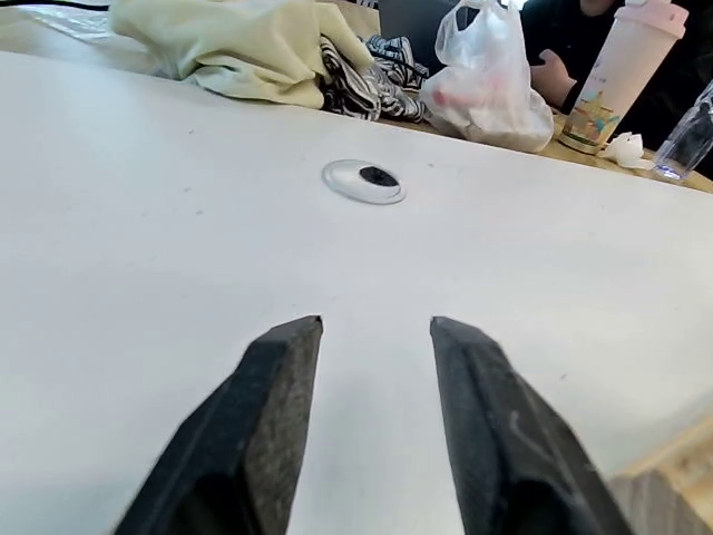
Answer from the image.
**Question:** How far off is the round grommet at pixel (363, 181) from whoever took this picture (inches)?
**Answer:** 9.7

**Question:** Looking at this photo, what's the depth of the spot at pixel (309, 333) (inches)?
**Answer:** 3.3

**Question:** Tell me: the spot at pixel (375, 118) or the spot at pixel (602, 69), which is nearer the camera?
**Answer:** spot at pixel (375, 118)

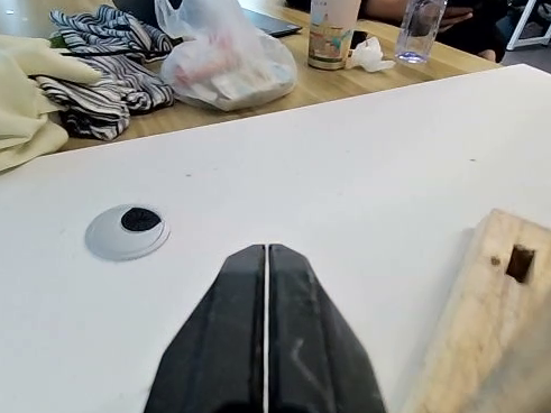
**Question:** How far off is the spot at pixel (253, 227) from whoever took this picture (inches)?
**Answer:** 10.2

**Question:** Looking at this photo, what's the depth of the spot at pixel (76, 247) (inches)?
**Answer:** 9.0

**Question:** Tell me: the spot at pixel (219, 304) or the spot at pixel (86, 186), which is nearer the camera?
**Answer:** spot at pixel (219, 304)

